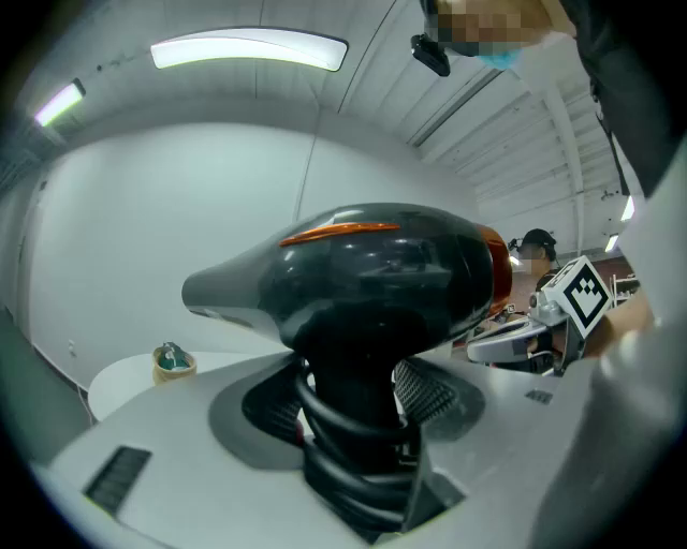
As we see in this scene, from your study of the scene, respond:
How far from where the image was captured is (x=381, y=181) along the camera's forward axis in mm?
1102

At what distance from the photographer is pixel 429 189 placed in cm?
130.4

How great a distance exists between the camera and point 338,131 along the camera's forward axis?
1017 millimetres

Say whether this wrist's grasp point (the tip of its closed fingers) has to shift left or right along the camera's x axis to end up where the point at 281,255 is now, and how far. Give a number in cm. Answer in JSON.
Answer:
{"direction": "left", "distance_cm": 4.0}

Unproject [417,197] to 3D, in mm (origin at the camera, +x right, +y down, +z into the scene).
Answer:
(597, -630, 1223)

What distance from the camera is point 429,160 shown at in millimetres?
1256

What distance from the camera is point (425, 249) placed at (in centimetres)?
6.6

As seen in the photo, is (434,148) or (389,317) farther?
(434,148)

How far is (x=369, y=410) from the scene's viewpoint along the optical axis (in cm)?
7.5

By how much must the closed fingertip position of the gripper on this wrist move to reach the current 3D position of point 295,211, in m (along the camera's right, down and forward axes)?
(-0.289, -0.398, 0.747)

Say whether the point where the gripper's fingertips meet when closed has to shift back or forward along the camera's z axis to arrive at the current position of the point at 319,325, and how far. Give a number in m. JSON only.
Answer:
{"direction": "back", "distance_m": 0.034}

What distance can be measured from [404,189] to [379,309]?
1.383 metres

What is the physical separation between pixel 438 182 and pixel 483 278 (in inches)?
71.12

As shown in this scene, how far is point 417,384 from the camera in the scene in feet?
0.266

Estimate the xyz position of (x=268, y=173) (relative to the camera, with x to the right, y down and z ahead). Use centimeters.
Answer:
(-45.2, -58.9, 81.5)

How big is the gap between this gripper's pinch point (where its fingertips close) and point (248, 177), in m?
1.059

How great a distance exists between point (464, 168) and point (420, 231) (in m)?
2.151

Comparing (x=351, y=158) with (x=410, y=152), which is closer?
(x=351, y=158)

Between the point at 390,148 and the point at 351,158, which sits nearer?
the point at 351,158

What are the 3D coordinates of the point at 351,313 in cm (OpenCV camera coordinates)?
(0.3, 1.8, 7.1)

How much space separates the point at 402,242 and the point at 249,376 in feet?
0.311

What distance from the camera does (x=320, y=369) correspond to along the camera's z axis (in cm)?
8.5

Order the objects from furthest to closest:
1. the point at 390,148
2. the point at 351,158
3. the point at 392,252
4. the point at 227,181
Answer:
the point at 390,148, the point at 351,158, the point at 227,181, the point at 392,252

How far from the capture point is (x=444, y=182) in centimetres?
141.8

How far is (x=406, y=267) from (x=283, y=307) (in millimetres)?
60

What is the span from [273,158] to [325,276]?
1131 mm

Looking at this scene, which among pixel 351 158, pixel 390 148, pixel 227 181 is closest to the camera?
pixel 227 181
